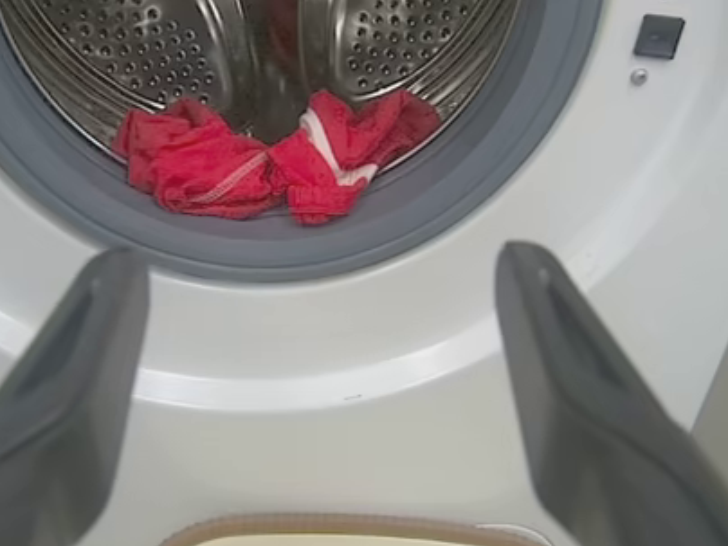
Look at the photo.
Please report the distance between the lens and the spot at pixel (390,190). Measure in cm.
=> About 49.2 centimetres
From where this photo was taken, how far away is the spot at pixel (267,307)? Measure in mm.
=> About 492 millimetres
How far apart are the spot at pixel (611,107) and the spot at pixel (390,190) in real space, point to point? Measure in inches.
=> About 5.0 inches
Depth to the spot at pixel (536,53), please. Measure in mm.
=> About 423 millimetres
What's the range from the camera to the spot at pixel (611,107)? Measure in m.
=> About 0.445 metres
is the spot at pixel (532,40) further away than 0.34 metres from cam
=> Yep
